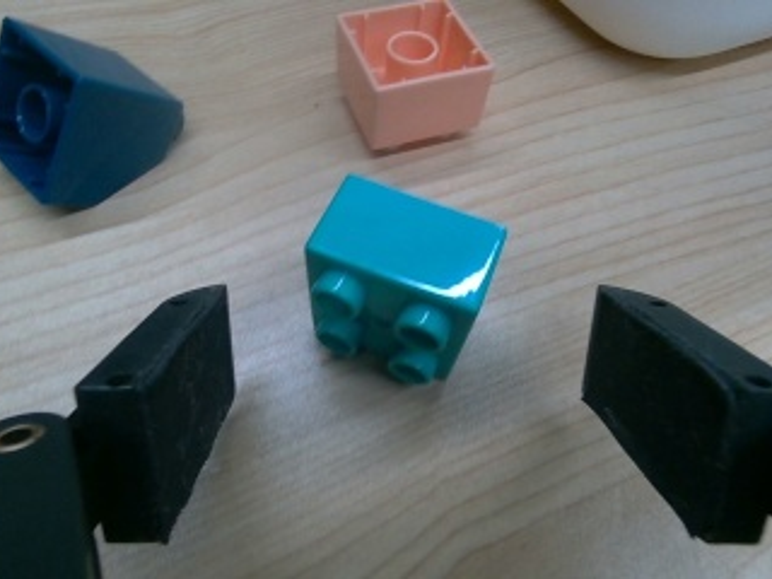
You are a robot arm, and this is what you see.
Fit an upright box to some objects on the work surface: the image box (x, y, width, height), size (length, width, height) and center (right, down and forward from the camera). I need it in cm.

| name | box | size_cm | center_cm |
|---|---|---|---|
| teal toy block | [304, 176, 203, 208] | [3.1, 2.4, 3.2] | [0.2, 0.2, 10.5] |

